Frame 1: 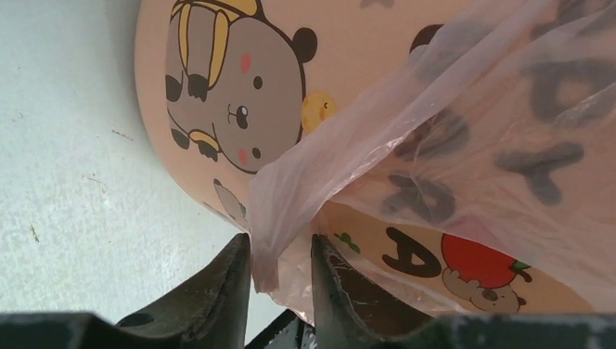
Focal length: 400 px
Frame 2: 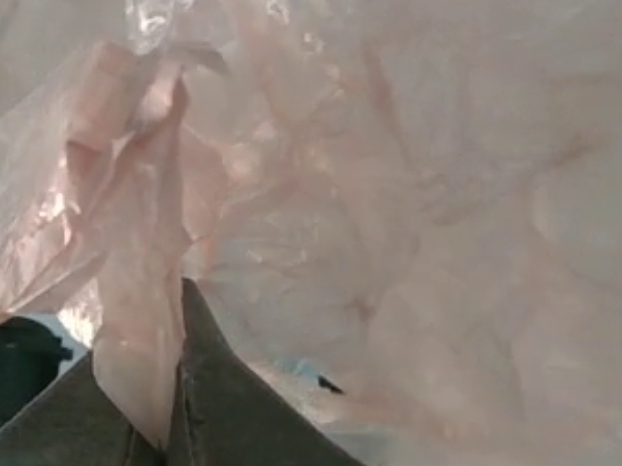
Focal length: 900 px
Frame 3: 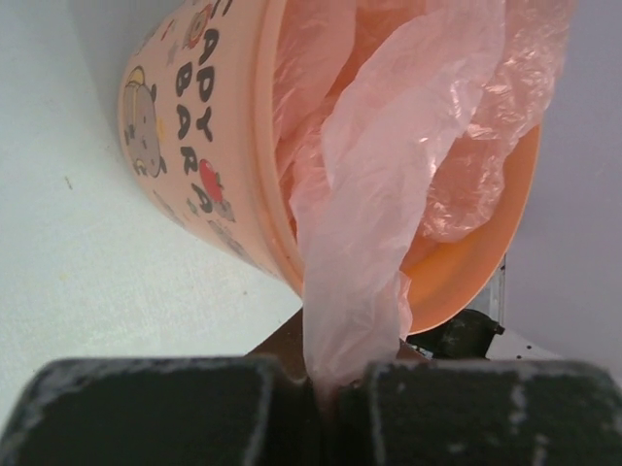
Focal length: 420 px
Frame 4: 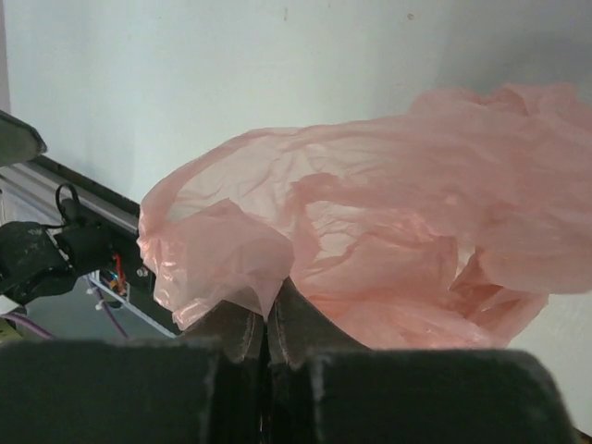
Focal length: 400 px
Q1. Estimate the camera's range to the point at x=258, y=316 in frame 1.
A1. ~429 millimetres

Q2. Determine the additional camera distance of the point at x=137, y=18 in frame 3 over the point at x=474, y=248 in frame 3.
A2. ~64 millimetres

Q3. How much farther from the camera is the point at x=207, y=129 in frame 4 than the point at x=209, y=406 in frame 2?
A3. 319 millimetres

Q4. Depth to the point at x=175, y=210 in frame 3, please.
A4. ~292 millimetres

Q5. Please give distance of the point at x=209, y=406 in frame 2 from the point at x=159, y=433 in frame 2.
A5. ~7 millimetres

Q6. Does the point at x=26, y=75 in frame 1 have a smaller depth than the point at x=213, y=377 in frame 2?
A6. No

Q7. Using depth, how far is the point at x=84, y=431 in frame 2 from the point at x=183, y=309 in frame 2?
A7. ~42 millimetres

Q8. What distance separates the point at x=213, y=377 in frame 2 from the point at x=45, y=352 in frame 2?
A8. ~558 millimetres

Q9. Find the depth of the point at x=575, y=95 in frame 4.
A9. ~254 millimetres

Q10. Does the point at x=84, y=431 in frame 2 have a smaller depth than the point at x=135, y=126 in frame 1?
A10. Yes

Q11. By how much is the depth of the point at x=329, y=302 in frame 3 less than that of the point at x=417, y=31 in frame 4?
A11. 208 millimetres

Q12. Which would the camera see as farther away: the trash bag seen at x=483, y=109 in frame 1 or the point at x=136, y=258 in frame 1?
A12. The point at x=136, y=258 in frame 1

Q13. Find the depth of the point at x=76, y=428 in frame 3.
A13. ~32 millimetres

